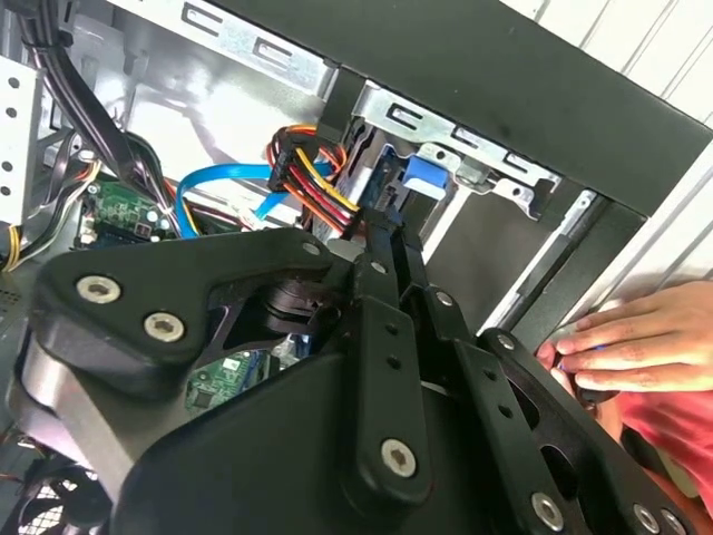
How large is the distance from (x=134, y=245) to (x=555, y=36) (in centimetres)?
13.5

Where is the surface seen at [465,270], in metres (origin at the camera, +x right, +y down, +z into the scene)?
(0.069, 0.003, 0.275)

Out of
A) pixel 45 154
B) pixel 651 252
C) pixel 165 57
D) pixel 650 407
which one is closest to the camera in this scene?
pixel 45 154

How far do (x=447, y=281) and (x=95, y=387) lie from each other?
251 mm

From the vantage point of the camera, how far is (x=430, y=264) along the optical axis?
33.3 cm

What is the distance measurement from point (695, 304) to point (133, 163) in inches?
17.31

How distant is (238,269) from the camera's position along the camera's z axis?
0.299ft

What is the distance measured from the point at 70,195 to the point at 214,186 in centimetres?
9.7

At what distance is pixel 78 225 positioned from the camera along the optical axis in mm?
323

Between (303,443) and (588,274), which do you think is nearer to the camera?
(303,443)

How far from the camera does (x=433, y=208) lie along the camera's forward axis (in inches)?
7.30

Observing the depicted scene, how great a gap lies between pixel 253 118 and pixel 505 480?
0.961 ft

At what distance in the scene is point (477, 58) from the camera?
0.453 ft

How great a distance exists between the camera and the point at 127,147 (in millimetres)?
202

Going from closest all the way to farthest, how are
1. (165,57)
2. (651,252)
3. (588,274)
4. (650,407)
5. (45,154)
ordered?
(588,274) → (45,154) → (165,57) → (651,252) → (650,407)

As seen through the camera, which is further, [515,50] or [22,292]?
[22,292]

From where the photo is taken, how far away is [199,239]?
0.093 metres

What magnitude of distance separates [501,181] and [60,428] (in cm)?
15.9

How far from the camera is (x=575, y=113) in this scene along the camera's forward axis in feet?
0.486

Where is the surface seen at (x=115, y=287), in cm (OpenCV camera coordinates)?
(-3.9, 0.3, 7.1)

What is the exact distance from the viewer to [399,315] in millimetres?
98

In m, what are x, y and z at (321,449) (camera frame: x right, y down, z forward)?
(-0.005, 0.028, 0.067)

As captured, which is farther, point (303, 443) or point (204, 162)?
point (204, 162)
